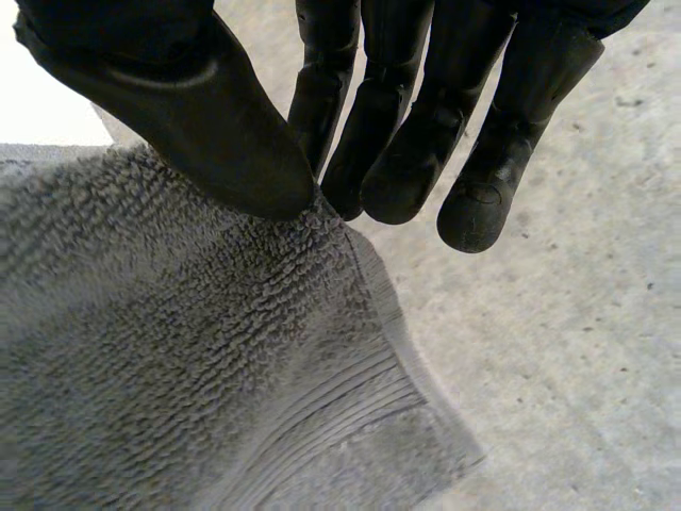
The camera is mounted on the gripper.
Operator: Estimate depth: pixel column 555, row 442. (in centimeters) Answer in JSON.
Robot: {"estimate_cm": 45.0}
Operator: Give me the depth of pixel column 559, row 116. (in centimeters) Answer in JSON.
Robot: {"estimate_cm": 48.3}
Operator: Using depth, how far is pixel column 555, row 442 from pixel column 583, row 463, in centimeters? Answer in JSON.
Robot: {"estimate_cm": 3.1}
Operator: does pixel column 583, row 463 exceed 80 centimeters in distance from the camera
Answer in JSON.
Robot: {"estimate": false}
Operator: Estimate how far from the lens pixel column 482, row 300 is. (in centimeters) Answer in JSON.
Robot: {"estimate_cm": 49.5}
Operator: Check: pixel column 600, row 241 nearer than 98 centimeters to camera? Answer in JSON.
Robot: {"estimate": true}
